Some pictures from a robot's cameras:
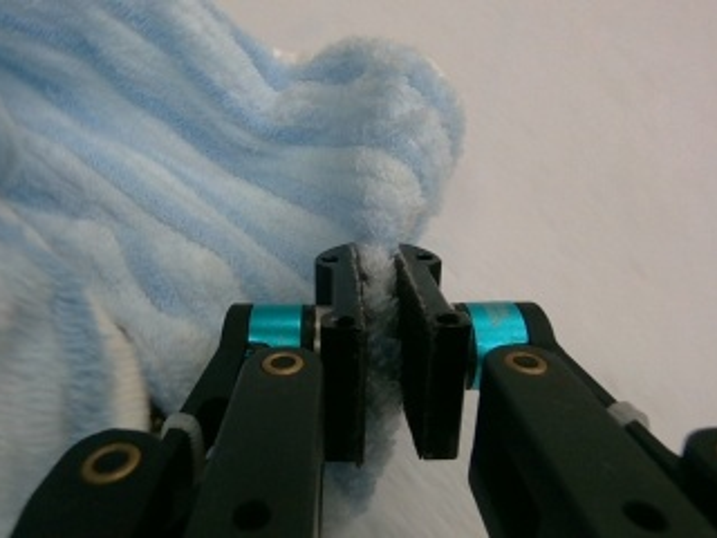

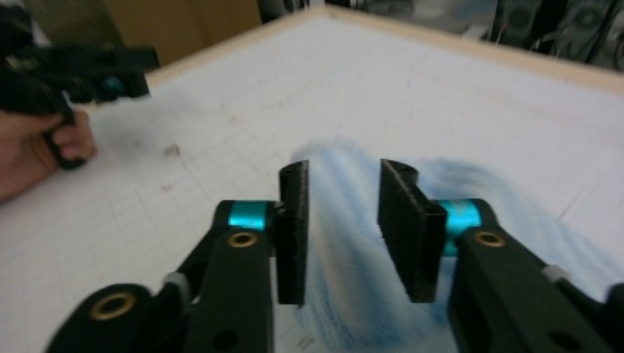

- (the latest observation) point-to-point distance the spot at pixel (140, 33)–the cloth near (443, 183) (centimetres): 104.0
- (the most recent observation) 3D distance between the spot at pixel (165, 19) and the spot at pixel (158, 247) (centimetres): 96.2
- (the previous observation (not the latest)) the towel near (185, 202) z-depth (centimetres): 12.0
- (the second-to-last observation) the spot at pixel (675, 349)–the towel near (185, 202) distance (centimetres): 14.5
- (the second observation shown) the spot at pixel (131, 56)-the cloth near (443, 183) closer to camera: cloth near (443, 183)
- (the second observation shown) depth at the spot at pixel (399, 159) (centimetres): 26.9
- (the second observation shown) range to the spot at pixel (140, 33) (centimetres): 95.8
